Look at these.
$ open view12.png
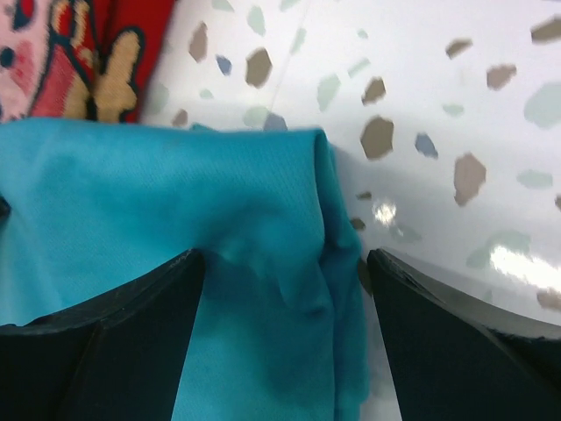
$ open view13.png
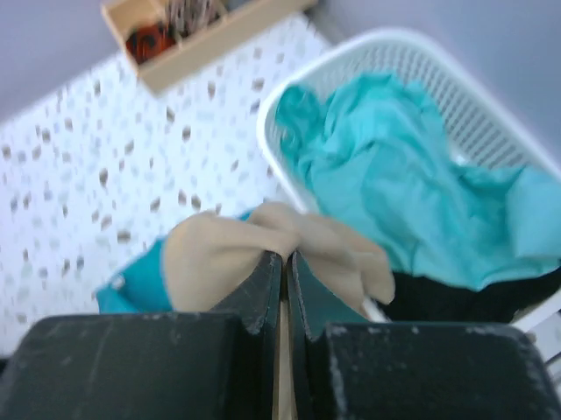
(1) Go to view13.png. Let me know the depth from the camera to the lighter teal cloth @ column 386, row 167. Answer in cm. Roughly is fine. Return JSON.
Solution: {"result_cm": 40}
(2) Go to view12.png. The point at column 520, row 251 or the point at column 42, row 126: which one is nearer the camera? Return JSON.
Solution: {"result": "point at column 520, row 251"}
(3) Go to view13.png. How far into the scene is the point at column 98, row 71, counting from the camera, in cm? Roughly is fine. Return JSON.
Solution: {"result_cm": 57}
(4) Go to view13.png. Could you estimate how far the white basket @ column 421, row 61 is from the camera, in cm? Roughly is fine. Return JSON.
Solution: {"result_cm": 41}
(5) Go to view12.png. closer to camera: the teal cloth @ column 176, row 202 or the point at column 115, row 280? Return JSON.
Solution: {"result": "teal cloth @ column 176, row 202"}
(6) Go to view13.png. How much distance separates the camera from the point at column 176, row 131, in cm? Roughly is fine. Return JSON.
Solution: {"result_cm": 52}
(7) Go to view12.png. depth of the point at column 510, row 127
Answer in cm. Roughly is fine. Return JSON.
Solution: {"result_cm": 13}
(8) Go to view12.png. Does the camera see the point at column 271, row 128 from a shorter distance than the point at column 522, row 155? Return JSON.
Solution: {"result": false}
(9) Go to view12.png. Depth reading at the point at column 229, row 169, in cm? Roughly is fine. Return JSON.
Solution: {"result_cm": 12}
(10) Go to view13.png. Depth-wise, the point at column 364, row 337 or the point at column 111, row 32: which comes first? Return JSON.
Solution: {"result": "point at column 364, row 337"}
